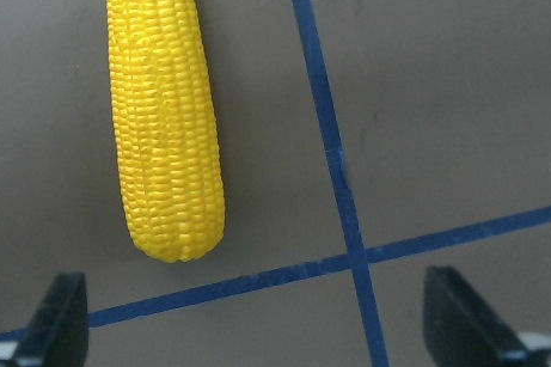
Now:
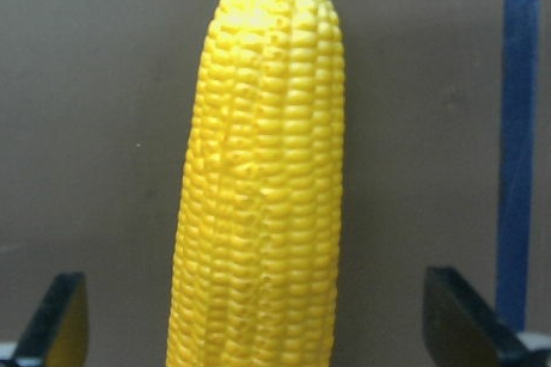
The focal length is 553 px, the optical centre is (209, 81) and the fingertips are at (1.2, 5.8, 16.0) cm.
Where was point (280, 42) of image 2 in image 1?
out of view
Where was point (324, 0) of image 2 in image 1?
out of view
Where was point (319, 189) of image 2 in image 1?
[187, 48]
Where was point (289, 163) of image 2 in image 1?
[167, 33]
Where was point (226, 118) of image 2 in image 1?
[126, 16]
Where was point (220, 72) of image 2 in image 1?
out of view
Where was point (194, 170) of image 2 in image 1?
[114, 54]
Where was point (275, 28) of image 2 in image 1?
out of view
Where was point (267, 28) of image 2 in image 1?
out of view
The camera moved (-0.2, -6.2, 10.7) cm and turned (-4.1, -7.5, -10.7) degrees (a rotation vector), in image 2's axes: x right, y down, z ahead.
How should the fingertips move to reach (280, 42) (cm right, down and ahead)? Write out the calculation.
Match in image 1: out of view, so can't triangulate
Depth ≈ 14.4 cm
Right of the camera = (x - centre x) · depth / focal length = (280 - 209) · 14.4 / 553 = 1.8 cm
Down from the camera = (y - centre y) · depth / focal length = (42 - 81) · 14.4 / 553 = -1.0 cm
From the fingertips = (right, down, depth) - fingertips = (1.8, -1.0, 14.4) - (1.2, 5.8, 16.0) = (0.6, -6.8, -1.6) cm
Would the fingertips close on that exact spot? no
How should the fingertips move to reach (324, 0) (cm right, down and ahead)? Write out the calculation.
Match in image 1: out of view, so can't triangulate
Depth ≈ 15.2 cm
Right of the camera = (x - centre x) · depth / focal length = (324 - 209) · 15.2 / 553 = 3.2 cm
Down from the camera = (y - centre y) · depth / focal length = (0 - 81) · 15.2 / 553 = -2.2 cm
From the fingertips = (right, down, depth) - fingertips = (3.2, -2.2, 15.2) - (1.2, 5.8, 16.0) = (2.0, -8.0, -0.8) cm
Would the fingertips close on that exact spot? no
